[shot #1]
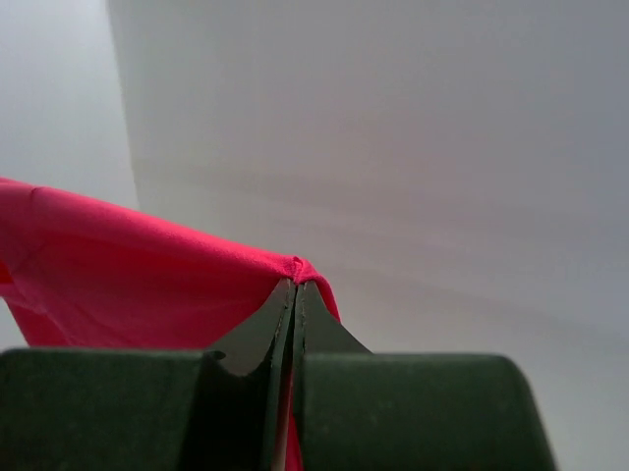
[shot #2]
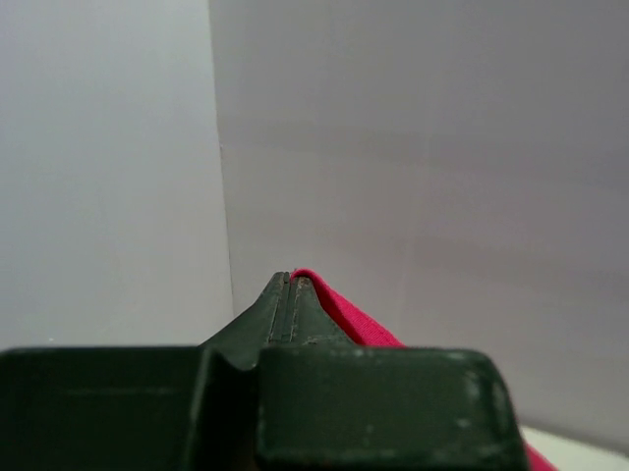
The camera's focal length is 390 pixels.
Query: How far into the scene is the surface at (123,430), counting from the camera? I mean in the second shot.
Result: I'd estimate 3.1 centimetres.
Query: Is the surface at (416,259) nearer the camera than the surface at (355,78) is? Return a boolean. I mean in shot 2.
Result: False
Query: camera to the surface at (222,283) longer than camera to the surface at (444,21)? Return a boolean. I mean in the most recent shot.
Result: True
